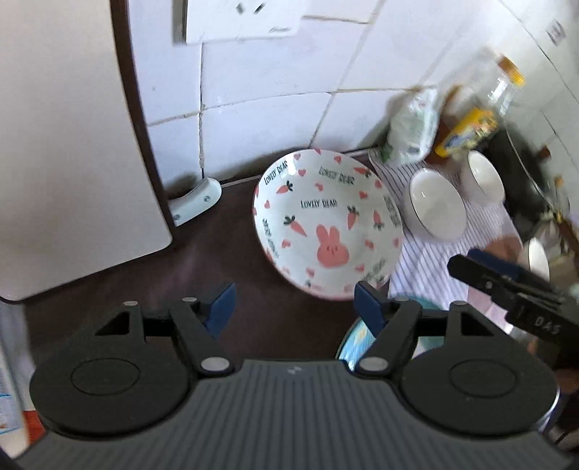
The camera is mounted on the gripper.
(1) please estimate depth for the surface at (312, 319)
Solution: 30.2 cm.
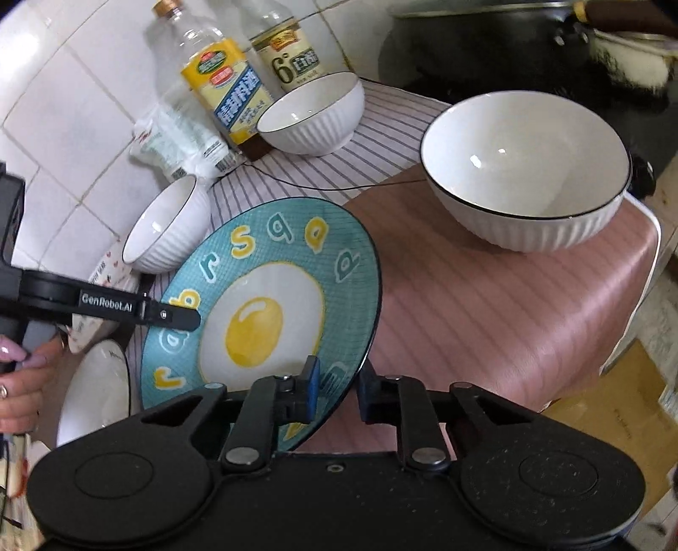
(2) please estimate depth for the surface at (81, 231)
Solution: 36.8 cm.
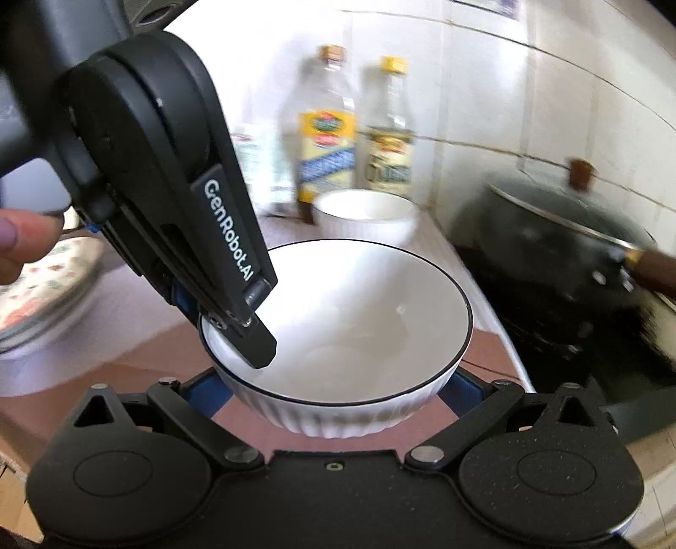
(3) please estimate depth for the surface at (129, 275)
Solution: 31.3 cm.
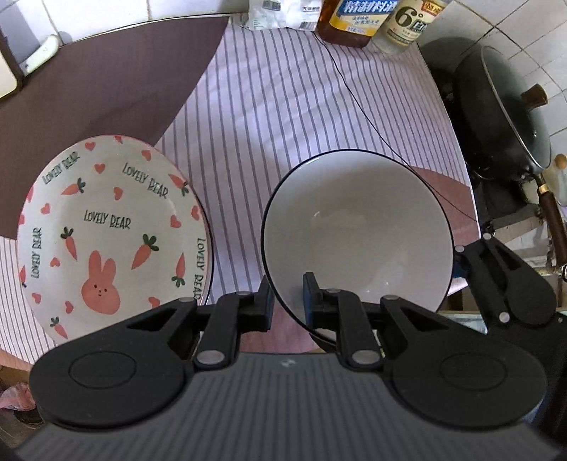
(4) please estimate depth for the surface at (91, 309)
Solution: 18.8 cm.
